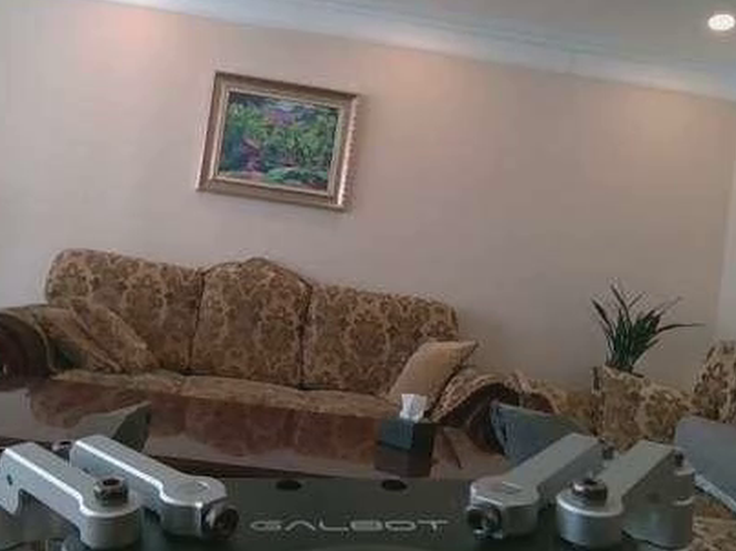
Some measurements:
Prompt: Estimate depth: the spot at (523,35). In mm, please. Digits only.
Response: 3963

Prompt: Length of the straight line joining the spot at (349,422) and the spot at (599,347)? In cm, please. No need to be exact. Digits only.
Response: 209

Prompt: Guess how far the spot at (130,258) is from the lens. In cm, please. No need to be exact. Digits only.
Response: 339

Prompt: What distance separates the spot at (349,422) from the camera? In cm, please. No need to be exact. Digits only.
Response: 240

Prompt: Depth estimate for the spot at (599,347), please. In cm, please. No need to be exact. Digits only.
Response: 403

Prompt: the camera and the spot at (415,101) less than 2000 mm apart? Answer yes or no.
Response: no

